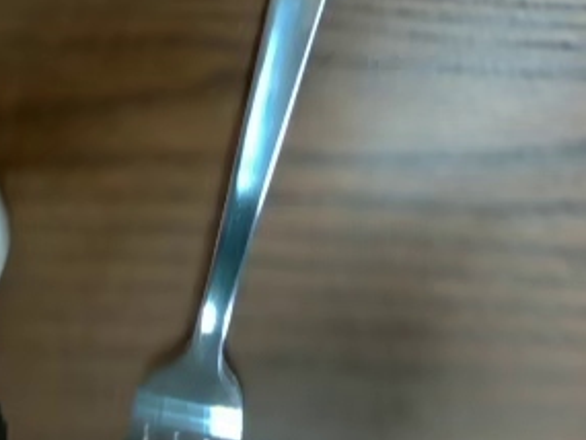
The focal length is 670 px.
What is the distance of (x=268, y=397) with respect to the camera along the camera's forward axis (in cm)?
15.1

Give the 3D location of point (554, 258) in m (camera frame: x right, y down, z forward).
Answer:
(0.057, 0.008, 0.144)

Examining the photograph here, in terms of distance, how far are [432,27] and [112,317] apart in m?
0.092

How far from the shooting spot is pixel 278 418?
152 millimetres

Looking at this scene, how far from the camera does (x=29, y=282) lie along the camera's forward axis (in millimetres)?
146

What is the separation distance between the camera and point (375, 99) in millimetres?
138

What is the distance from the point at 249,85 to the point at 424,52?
37mm

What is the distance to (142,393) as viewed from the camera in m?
0.151

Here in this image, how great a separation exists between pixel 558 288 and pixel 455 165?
0.036 m

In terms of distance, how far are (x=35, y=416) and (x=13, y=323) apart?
22mm

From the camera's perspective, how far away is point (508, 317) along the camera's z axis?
5.76 inches

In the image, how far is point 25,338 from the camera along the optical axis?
5.86 inches

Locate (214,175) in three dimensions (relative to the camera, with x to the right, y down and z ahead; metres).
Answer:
(-0.016, -0.009, 0.141)

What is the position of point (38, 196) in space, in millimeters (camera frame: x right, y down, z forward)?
(-54, -5, 143)

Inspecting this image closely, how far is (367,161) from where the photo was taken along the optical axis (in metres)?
0.140

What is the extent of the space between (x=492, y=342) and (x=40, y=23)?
0.385 feet

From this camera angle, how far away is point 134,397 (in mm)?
151

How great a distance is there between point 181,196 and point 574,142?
84mm
